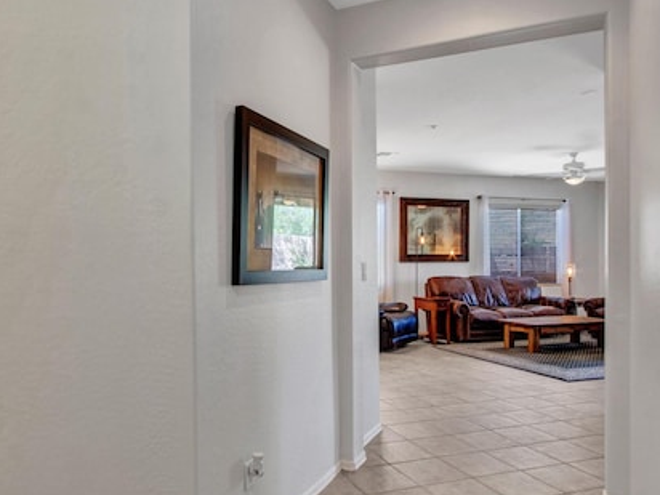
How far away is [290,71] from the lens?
2657 millimetres

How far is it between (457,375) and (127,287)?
4.77 metres

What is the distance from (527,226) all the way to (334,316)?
7.77 m

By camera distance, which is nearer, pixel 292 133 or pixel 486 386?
pixel 292 133

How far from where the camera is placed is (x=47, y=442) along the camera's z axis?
166 cm

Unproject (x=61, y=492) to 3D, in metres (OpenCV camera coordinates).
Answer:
(-0.84, 0.77, 1.67)

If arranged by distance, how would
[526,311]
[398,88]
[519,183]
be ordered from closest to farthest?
[398,88], [526,311], [519,183]

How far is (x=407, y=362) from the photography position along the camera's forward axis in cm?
660

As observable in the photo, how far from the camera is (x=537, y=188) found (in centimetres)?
1001

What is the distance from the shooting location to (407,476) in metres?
3.09

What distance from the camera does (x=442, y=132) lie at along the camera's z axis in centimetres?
625

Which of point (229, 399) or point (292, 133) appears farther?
point (292, 133)

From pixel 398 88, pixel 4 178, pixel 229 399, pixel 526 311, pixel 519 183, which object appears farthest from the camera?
pixel 519 183

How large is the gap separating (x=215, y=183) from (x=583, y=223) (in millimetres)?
9544

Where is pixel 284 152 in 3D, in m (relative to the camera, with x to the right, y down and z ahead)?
(-0.21, -0.43, 2.50)

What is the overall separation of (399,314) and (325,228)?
16.2 ft

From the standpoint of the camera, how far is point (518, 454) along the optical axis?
11.6 ft

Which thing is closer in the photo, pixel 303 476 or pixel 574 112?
pixel 303 476

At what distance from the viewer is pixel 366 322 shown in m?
3.45

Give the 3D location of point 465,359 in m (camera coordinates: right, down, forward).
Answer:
(1.64, 1.37, 6.88)

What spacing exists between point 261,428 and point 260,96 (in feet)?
4.60

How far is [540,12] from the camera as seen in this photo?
9.23ft

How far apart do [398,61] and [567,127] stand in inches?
142
